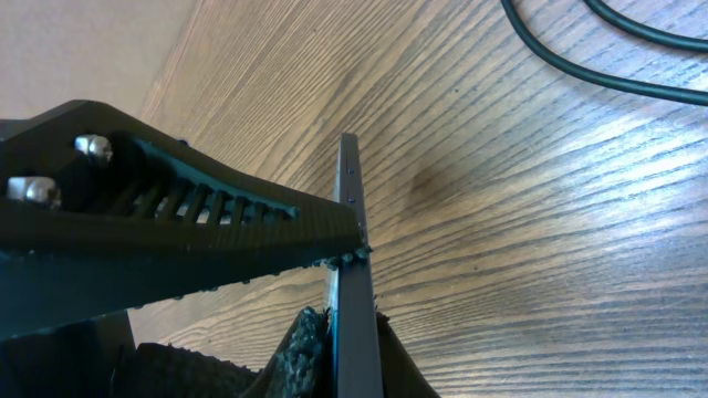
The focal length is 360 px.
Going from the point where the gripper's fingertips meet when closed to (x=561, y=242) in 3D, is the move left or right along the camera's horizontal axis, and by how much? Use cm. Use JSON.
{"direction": "right", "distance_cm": 10.2}

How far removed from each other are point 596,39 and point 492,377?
177 mm

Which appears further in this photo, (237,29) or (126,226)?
(237,29)

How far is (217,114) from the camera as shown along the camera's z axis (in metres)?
0.41

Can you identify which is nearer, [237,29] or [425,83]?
[425,83]

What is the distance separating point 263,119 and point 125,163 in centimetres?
26.5

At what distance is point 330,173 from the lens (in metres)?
0.28

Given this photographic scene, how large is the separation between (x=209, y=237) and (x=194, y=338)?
1.526 ft

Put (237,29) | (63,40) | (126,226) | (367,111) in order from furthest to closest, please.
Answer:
1. (63,40)
2. (237,29)
3. (367,111)
4. (126,226)

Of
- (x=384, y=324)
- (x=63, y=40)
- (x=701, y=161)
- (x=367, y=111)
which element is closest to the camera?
(x=384, y=324)

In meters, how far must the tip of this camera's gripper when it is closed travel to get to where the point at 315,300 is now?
0.21

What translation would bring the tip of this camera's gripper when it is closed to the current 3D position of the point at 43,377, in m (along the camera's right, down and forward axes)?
(-0.083, 0.014, 0.002)

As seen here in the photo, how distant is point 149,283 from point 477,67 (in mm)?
194

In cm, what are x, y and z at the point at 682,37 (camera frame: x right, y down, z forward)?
(12.9, -6.3, 13.9)

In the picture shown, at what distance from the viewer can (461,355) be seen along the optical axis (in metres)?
0.21

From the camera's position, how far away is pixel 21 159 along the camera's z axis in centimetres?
6.7

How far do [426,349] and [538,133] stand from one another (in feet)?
0.47

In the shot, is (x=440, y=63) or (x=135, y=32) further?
(x=135, y=32)

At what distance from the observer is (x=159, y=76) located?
1.802 feet

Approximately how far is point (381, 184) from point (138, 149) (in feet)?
0.57

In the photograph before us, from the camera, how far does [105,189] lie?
85 mm

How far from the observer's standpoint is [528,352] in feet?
0.60

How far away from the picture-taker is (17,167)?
0.215 ft

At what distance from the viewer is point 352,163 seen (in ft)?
0.46

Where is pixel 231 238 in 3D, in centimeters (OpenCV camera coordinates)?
(-2.3, 0.8, 7.1)

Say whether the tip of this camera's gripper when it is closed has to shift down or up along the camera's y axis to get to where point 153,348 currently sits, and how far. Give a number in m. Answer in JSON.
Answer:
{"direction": "down", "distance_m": 0.027}

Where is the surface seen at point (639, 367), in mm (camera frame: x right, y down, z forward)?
(123, 73, 151)
